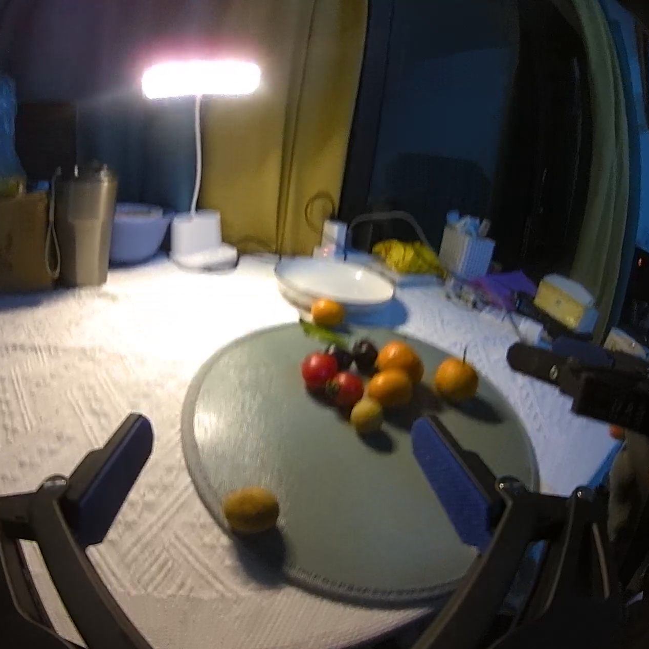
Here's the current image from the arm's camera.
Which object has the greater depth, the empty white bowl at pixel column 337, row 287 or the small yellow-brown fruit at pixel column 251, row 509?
empty white bowl
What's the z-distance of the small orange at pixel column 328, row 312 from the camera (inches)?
13.7
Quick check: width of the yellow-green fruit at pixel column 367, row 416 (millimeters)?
24
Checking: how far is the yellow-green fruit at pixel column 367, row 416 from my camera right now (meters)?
0.211
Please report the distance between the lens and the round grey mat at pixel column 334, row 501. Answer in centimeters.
16.7
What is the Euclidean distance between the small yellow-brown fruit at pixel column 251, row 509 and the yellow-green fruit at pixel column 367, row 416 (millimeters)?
111
